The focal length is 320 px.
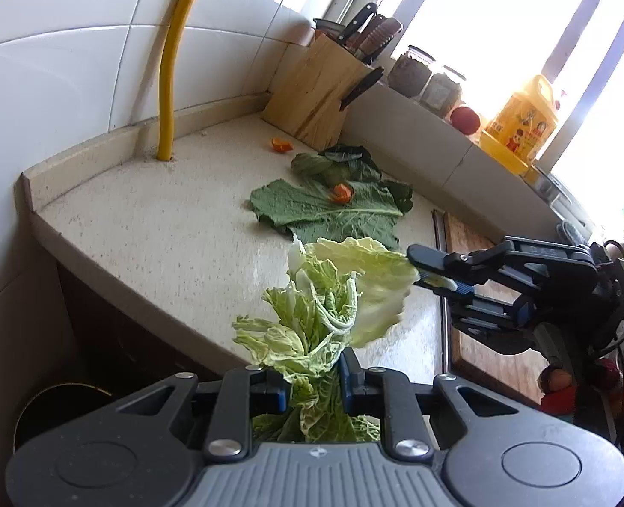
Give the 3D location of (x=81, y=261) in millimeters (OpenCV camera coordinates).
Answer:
(-201, 3, 224)

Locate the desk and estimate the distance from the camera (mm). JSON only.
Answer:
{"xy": [152, 239], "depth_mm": 269}

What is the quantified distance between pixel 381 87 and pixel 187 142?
420 mm

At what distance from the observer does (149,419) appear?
0.197ft

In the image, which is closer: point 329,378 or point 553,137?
point 329,378

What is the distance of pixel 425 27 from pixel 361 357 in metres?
0.754

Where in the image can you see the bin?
(58, 410)

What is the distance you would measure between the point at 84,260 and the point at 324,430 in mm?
240

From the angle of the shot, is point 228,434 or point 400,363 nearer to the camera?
point 228,434

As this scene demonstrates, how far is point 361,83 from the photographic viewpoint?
52.3 centimetres

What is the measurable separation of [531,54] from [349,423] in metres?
0.874

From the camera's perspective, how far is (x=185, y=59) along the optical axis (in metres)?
0.346

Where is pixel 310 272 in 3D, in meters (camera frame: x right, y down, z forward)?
(-0.001, 0.010, 0.160)

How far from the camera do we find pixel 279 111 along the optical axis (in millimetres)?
596

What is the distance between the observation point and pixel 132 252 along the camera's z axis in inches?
9.75

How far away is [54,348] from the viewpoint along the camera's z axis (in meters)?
0.333

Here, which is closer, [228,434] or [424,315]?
[228,434]

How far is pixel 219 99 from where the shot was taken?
0.497 metres

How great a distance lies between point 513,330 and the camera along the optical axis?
0.704ft
